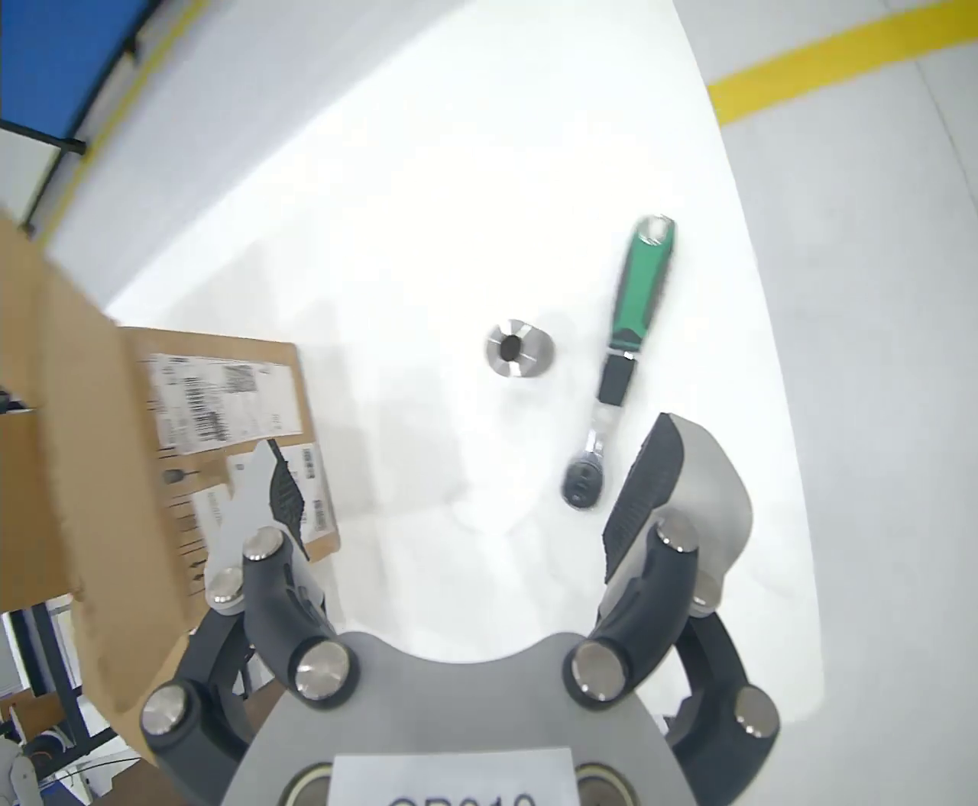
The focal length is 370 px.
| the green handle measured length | 3.6 inches |
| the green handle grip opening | 1.0 inches |
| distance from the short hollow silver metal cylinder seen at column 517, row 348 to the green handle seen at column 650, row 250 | 4.2 inches |
